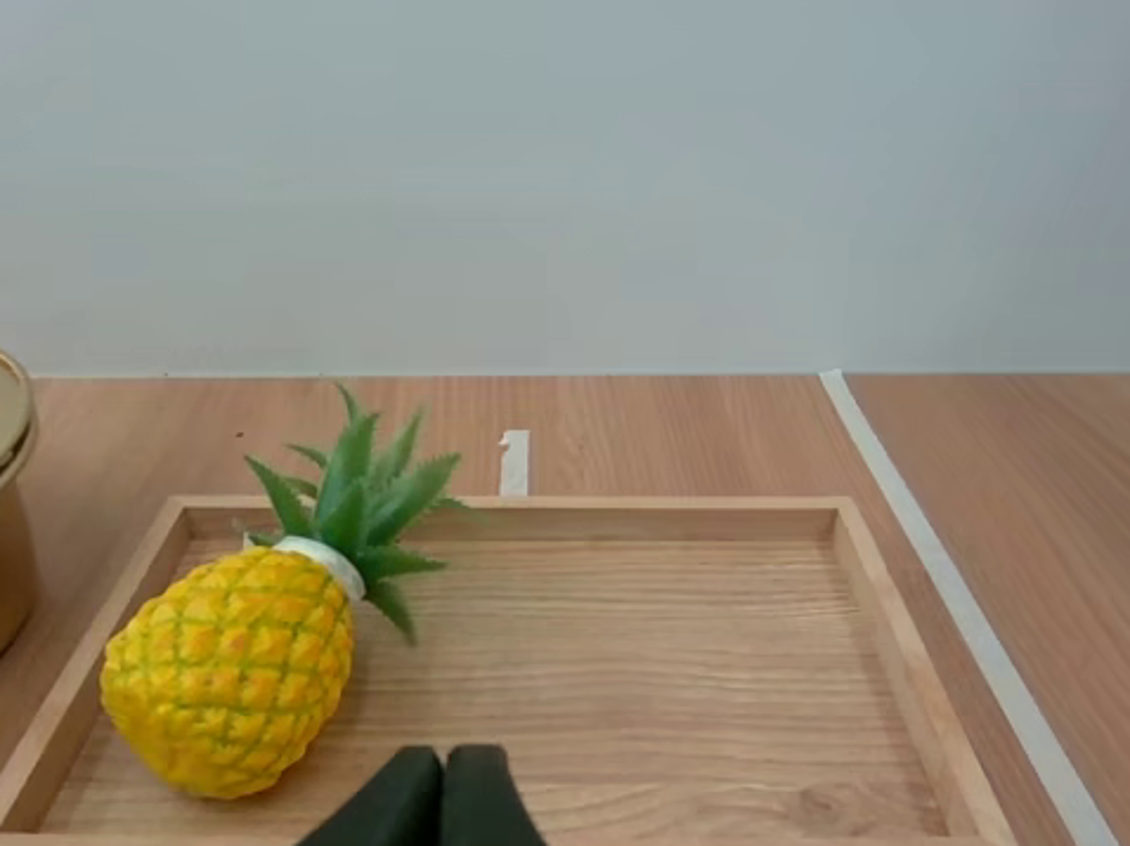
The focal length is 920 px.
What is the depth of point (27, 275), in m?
0.449
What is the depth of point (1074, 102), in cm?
41.2
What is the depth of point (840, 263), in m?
0.453
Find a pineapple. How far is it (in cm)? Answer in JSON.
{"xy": [228, 669], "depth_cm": 22.4}
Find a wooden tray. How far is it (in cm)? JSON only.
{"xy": [700, 674], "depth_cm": 29.4}
